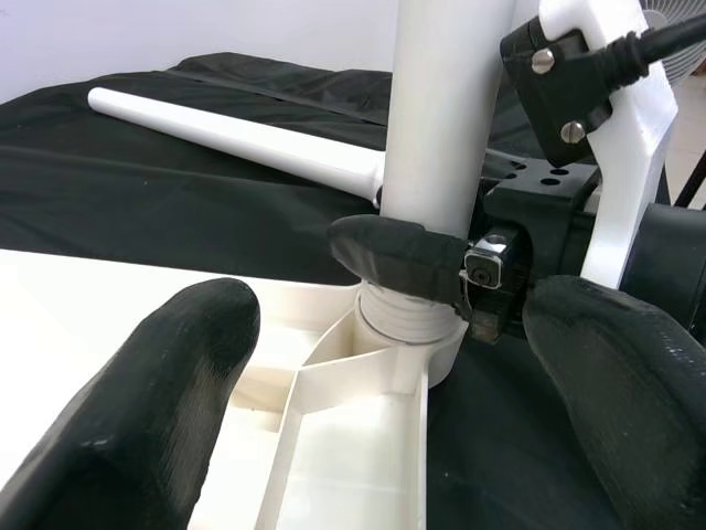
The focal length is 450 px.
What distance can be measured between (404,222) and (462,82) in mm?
50

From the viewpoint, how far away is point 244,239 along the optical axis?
28.4 cm

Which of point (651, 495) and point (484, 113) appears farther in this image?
point (484, 113)

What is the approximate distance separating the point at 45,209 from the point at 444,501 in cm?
30.3

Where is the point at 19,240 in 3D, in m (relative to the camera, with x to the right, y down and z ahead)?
(-0.207, -0.015, 0.272)

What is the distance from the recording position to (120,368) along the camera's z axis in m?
0.061

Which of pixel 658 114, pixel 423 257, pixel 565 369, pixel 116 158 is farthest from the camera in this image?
pixel 116 158

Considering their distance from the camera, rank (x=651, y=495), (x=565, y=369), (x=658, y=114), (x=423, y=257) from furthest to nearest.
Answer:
(x=423, y=257)
(x=658, y=114)
(x=565, y=369)
(x=651, y=495)

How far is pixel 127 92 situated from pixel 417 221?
41.6 centimetres

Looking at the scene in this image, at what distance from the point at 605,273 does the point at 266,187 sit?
0.827 feet

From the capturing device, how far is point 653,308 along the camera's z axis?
0.243ft

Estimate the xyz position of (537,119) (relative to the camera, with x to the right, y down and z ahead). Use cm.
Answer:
(4.9, -3.9, 12.1)

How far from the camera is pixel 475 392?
0.682 feet

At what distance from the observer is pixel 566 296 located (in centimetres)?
8.6

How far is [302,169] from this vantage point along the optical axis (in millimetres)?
329

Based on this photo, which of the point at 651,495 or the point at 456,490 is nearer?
the point at 651,495

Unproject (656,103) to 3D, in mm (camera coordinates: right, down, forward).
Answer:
(79, -42, 116)

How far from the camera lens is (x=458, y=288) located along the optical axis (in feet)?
0.472

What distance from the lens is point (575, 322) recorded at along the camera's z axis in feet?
0.264

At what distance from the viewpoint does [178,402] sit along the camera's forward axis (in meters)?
0.062

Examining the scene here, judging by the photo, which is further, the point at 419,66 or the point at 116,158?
the point at 116,158

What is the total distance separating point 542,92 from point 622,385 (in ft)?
0.257

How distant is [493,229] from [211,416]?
0.104 metres
